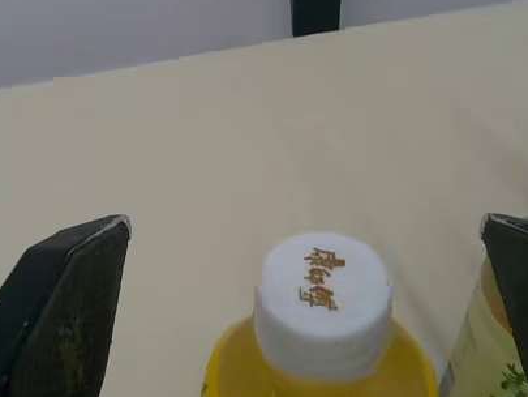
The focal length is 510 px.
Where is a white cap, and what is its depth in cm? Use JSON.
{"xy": [323, 304], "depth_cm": 10.4}
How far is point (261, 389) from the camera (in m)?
0.123
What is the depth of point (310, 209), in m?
0.342
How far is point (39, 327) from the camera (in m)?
0.063
